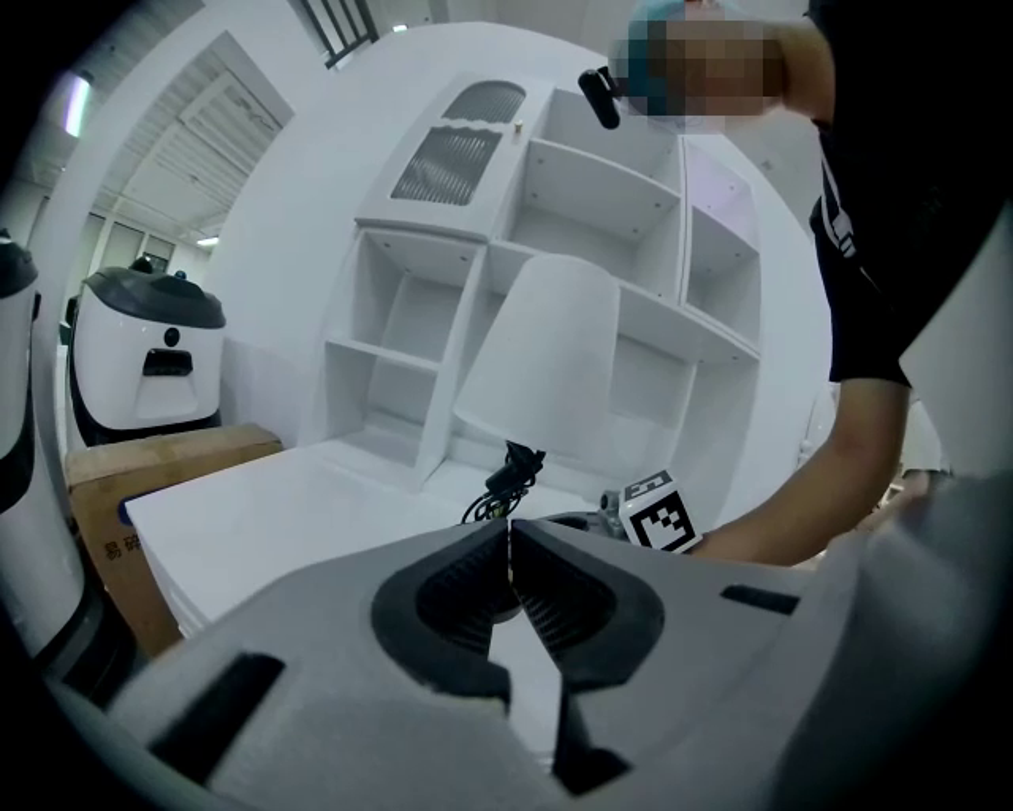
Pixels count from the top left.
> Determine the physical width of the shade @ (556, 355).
0.113 meters
